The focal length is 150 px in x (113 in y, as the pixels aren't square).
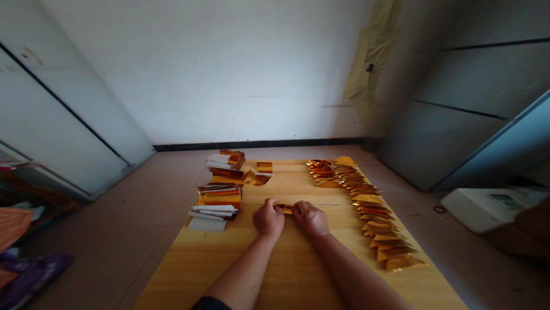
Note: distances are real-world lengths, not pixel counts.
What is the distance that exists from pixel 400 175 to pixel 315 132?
0.940m

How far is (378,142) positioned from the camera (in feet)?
5.332

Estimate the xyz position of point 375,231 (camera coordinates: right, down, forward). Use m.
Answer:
(0.258, 0.258, 0.393)

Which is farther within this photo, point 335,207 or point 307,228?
point 335,207

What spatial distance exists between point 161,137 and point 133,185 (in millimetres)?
690

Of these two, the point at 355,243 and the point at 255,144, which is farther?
the point at 255,144

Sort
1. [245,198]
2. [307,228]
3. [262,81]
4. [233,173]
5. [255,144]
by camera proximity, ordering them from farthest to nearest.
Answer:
1. [255,144]
2. [262,81]
3. [233,173]
4. [245,198]
5. [307,228]

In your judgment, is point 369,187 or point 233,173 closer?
point 369,187

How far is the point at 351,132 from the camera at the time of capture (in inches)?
66.30

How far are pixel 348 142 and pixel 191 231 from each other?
5.902 feet

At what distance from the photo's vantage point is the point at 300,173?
1.995ft

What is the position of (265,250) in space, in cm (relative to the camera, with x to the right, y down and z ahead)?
(-2.0, 26.3, 32.4)

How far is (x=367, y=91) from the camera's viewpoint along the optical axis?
4.367 feet

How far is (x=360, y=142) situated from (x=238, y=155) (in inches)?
60.27

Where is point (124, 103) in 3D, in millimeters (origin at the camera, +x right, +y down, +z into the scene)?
(-1410, -638, 1447)

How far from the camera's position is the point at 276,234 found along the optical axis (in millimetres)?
358

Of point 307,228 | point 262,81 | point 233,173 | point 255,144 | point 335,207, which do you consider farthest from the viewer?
point 255,144

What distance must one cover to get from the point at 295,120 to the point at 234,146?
79.6 cm

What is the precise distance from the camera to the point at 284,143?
184.0 cm

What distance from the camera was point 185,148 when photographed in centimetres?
184.4

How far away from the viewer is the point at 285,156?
1.499 metres

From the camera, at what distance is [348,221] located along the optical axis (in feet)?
1.394

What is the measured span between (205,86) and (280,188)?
4.744 feet
